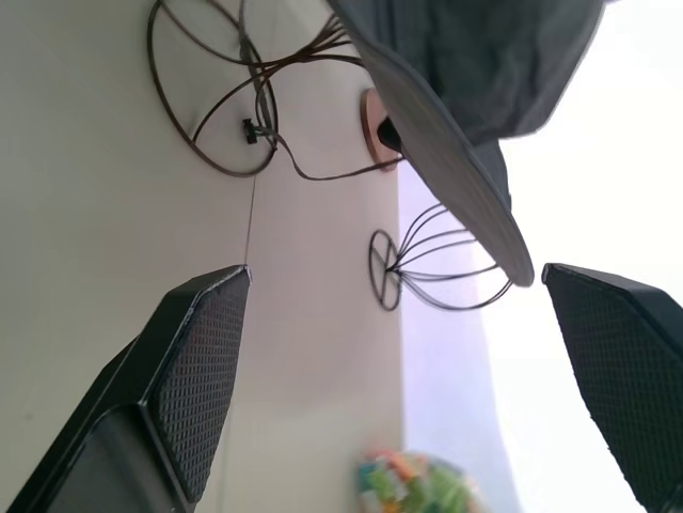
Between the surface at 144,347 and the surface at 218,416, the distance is 2 centimeters.
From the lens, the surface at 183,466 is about 6 centimeters away.
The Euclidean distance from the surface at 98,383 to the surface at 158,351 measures 1 centimeter.
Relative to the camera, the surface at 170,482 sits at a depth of 6 centimeters.
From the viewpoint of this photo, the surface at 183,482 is 6 centimeters away.
